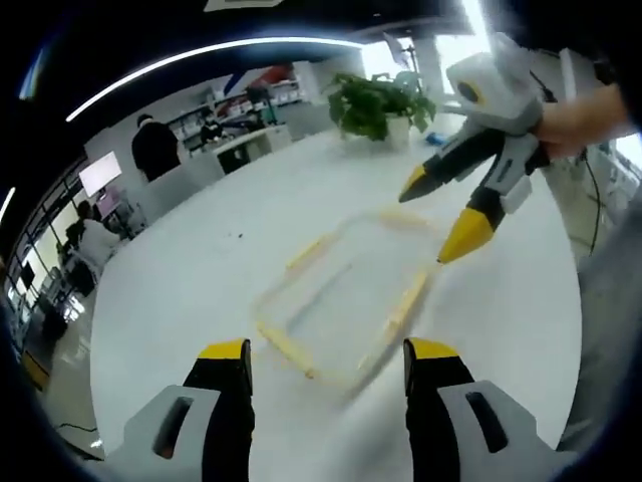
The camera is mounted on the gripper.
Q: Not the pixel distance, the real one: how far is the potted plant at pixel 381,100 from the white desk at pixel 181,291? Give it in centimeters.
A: 69 centimeters
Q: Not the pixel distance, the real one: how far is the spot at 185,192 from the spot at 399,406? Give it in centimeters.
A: 101 centimeters
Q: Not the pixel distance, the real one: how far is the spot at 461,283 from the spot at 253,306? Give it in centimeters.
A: 26 centimeters
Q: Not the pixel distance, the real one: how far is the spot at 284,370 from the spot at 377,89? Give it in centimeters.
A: 70 centimeters
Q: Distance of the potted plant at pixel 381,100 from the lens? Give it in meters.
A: 0.52 meters
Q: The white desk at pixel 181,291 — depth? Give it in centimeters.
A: 31 centimeters
